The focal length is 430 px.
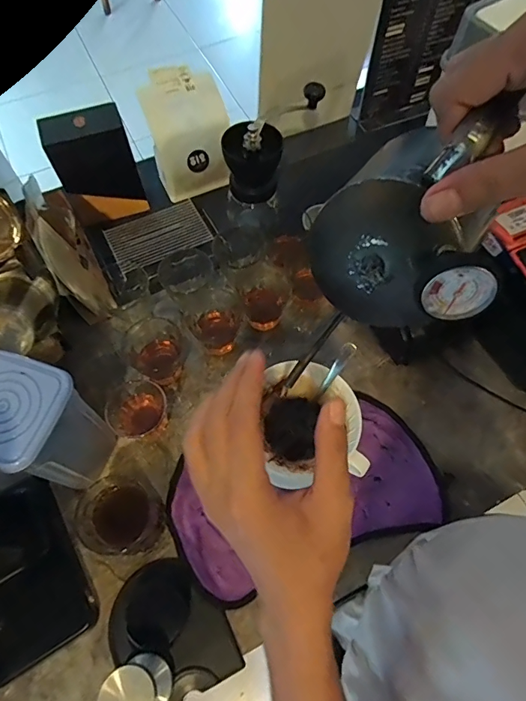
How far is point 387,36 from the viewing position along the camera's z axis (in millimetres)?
727

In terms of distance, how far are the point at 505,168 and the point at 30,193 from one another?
582 mm

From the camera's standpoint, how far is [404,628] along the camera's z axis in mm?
345

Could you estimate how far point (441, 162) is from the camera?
0.697 ft

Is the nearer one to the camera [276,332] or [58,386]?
[58,386]

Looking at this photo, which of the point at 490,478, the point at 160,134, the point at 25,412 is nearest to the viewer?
the point at 25,412

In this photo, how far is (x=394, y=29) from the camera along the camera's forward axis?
71.9cm

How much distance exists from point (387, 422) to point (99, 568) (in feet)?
1.330

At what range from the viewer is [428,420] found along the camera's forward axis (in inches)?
23.31

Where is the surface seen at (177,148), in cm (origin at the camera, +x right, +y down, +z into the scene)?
(-14.2, -33.3, 71.0)

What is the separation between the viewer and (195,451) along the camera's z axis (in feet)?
0.876

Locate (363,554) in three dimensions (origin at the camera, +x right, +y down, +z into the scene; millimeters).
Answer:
(121, 248, 522)

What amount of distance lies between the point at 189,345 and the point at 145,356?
7.1 centimetres

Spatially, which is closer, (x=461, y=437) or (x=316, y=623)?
(x=316, y=623)

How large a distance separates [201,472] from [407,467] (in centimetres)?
38.0

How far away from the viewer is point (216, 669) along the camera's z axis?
0.469 meters

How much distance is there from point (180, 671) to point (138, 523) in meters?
0.160

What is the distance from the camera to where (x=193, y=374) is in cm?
63.5

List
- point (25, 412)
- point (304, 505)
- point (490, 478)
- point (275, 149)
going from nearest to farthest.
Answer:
point (304, 505) < point (25, 412) < point (490, 478) < point (275, 149)

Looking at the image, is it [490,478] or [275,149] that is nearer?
[490,478]

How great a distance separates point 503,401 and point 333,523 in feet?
1.491

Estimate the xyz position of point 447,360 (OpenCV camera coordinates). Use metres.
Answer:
(0.271, 0.015, 0.633)

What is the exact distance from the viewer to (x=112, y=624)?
0.489m
